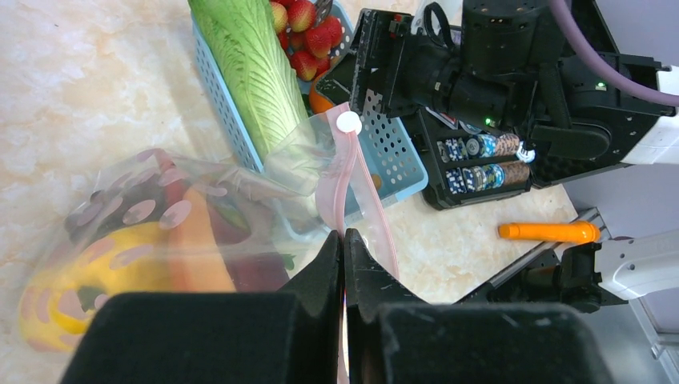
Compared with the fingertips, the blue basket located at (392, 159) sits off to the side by 67 mm right.
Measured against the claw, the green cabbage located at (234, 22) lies left.
